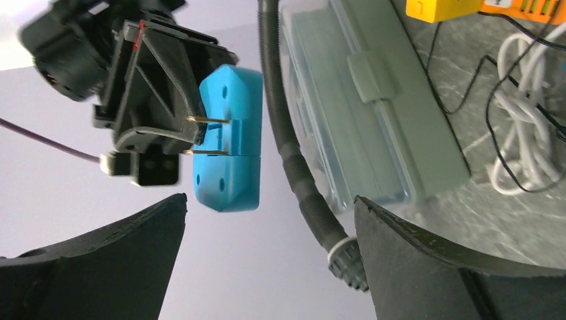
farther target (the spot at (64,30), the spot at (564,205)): the spot at (564,205)
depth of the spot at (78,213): 718 mm
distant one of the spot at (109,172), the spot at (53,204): the spot at (53,204)
